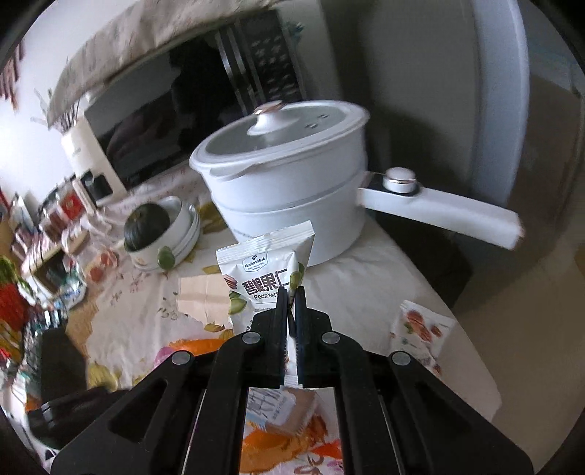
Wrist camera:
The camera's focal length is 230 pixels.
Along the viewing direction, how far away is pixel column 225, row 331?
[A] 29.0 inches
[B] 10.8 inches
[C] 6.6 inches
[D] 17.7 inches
B
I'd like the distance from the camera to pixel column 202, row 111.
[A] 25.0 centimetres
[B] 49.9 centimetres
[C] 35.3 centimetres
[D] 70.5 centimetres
C
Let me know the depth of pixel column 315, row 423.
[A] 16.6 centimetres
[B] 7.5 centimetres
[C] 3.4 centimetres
A
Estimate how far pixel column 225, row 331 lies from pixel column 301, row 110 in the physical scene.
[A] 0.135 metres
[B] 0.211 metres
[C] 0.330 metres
C
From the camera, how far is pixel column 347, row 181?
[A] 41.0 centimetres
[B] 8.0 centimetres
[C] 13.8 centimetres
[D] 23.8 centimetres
D
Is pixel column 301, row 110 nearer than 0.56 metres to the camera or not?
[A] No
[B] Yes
B
